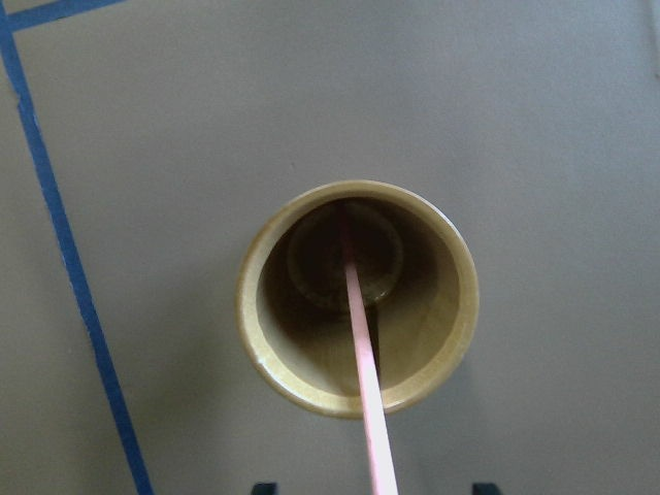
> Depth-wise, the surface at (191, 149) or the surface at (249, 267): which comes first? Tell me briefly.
The surface at (249, 267).
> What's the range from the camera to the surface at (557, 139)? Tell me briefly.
Looks like 0.284 metres.
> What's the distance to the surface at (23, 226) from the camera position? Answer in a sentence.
The camera is 0.288 metres from the surface at (23, 226).
